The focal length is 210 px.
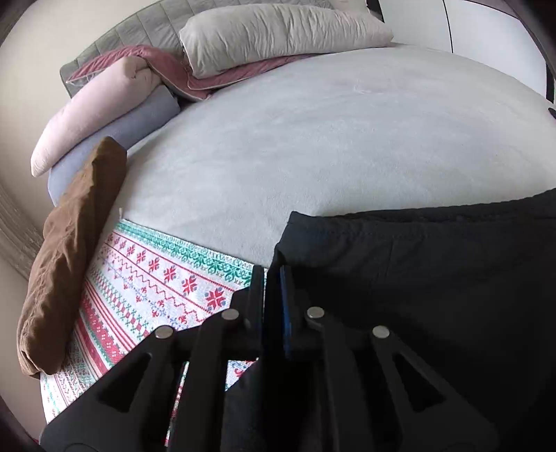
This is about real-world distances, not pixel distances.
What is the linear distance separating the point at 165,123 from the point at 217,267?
696 millimetres

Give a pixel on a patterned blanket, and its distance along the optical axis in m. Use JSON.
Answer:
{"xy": [156, 278], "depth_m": 0.173}

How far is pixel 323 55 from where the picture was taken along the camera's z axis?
666 mm

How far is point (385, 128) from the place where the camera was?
22.5 cm

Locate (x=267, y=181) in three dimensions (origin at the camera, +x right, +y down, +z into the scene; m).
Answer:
(-0.004, -0.042, 0.215)

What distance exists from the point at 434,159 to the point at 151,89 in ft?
2.52

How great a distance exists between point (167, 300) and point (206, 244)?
0.200 ft

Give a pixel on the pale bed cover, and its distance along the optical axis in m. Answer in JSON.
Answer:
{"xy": [313, 139], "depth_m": 0.248}

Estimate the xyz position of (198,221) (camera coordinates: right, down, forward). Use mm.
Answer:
(-73, -1, 207)

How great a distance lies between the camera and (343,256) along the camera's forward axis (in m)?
0.13

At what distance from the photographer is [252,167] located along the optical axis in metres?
0.24

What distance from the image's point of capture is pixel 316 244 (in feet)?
0.45

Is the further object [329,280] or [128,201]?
[128,201]

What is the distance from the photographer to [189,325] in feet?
0.43

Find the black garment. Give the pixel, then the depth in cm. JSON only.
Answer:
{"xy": [417, 278], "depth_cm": 10.2}

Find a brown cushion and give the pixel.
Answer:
[73,250]

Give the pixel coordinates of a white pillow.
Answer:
(285,35)

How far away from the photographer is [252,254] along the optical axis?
15.9 cm

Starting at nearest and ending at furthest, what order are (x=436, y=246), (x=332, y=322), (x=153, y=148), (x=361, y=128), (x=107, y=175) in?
1. (x=332, y=322)
2. (x=436, y=246)
3. (x=361, y=128)
4. (x=107, y=175)
5. (x=153, y=148)

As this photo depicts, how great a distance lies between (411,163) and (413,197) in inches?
1.95

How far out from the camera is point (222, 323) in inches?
2.72

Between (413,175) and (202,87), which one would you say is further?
(202,87)
